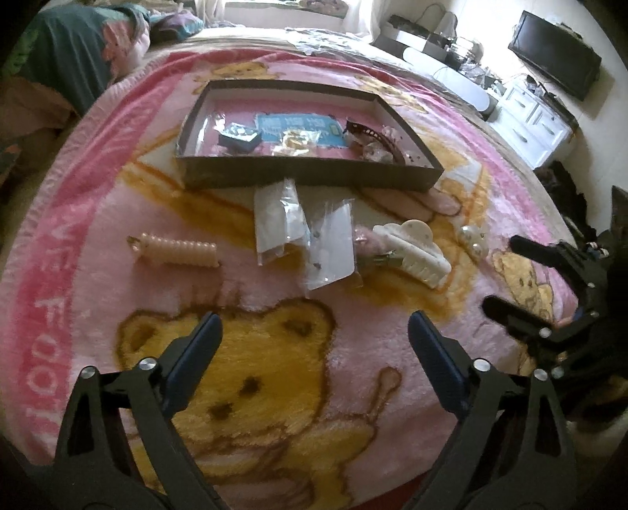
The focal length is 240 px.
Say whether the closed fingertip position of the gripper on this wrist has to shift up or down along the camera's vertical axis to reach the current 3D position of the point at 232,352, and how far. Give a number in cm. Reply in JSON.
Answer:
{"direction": "down", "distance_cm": 2.9}

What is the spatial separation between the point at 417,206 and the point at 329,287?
16.3 cm

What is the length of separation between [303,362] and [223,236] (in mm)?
115

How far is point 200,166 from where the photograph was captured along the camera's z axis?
18.8 centimetres

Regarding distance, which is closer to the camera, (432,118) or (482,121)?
(432,118)

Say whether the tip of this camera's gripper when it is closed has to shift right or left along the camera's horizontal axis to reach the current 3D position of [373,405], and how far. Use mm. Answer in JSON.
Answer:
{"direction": "right", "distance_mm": 40}

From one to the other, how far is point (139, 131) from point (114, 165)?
0.257ft

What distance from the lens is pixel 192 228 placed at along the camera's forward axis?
184 mm

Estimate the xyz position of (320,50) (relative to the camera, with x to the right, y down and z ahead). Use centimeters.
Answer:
(2.7, -72.3, 65.4)

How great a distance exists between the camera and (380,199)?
0.823 ft

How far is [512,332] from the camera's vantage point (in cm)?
10.1

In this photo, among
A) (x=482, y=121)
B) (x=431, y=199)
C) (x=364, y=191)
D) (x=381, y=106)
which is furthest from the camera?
(x=482, y=121)

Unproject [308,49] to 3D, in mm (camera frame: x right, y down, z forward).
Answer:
(-17, -732, 658)

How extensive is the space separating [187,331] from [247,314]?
4.2cm

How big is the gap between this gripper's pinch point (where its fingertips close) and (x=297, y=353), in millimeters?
34

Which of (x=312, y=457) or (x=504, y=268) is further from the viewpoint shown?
(x=504, y=268)

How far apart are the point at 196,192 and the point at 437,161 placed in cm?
28.5

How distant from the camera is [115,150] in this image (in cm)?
22.3

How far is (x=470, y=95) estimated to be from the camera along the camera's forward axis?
123.3 cm

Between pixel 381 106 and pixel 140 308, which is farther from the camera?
pixel 381 106

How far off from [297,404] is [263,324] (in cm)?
5.6

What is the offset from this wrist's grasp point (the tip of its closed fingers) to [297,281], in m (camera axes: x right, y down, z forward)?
(-0.011, -0.012, 0.043)

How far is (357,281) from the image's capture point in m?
0.182

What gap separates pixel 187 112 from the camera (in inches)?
11.31

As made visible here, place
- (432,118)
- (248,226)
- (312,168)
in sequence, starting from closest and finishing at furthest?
(248,226) < (312,168) < (432,118)

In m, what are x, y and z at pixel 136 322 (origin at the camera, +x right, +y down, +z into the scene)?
(-0.123, 0.050, 0.129)

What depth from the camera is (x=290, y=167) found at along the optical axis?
8.33 inches
